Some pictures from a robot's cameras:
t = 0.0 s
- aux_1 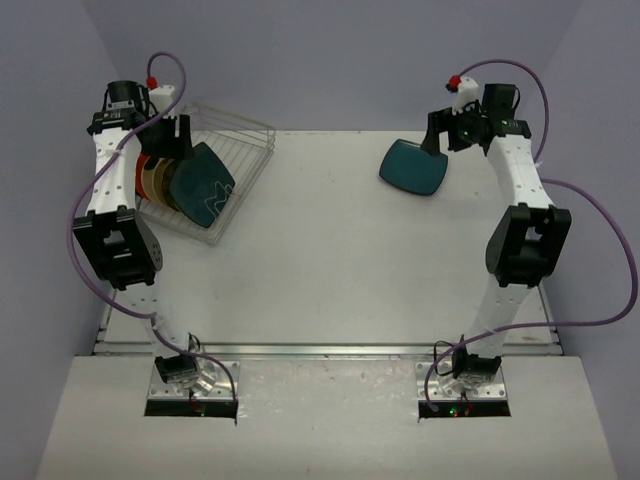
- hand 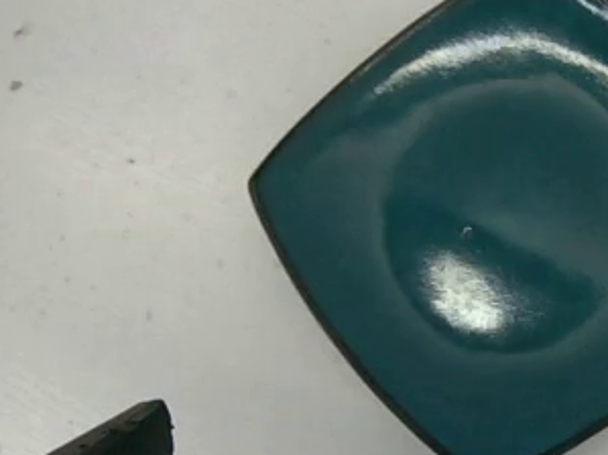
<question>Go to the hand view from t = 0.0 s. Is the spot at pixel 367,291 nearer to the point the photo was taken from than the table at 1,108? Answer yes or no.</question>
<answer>yes</answer>
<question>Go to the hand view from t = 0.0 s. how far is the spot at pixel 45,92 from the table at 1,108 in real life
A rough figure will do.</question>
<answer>Taking depth into account, the table at 1,108 and the spot at pixel 45,92 are 2 centimeters apart.</answer>
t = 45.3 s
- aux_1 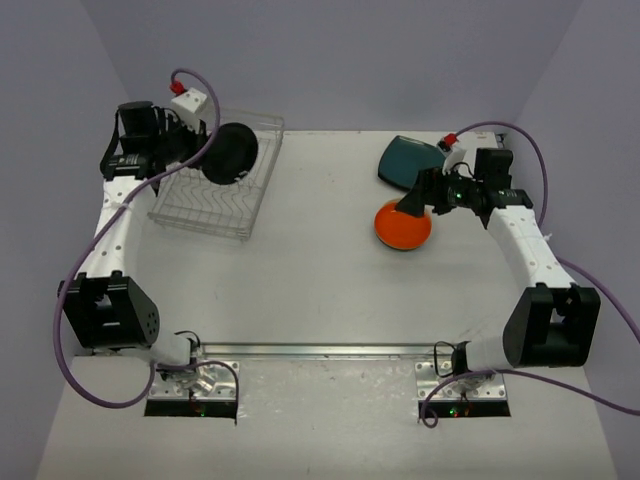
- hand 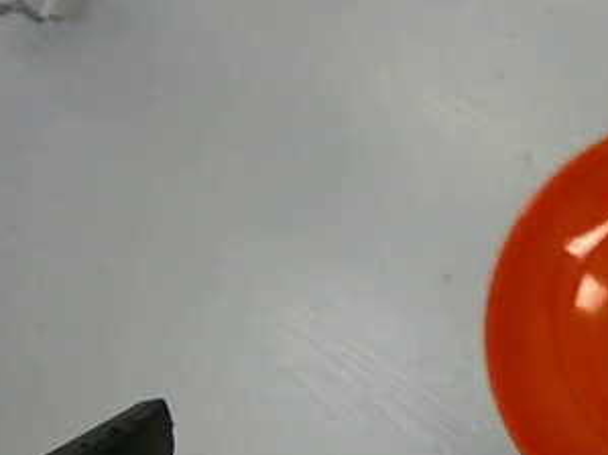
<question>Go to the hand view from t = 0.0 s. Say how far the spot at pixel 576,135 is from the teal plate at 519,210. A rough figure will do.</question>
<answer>Between the spot at pixel 576,135 and the teal plate at 519,210, the distance is 4 centimeters.</answer>
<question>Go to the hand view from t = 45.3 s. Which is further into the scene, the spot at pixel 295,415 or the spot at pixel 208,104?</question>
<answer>Comparing the spot at pixel 295,415 with the spot at pixel 208,104, the object at greater depth is the spot at pixel 208,104.</answer>
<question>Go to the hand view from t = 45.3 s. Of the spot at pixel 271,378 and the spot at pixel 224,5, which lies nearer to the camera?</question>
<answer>Between the spot at pixel 271,378 and the spot at pixel 224,5, the one that comes first in depth is the spot at pixel 271,378.</answer>
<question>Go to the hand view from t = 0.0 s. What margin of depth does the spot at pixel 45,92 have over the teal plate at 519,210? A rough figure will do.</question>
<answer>The offset in depth of the spot at pixel 45,92 relative to the teal plate at 519,210 is 8 centimeters.</answer>
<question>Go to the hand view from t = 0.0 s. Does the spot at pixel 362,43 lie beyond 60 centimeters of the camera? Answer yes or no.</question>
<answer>no</answer>
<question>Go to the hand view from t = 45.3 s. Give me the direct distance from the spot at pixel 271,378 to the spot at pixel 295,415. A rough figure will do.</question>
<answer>The distance from the spot at pixel 271,378 to the spot at pixel 295,415 is 2 centimeters.</answer>
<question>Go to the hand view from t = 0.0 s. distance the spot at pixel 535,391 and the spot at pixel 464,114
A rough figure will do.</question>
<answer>In the real scene, the spot at pixel 535,391 and the spot at pixel 464,114 are separated by 12 centimeters, point to point.</answer>
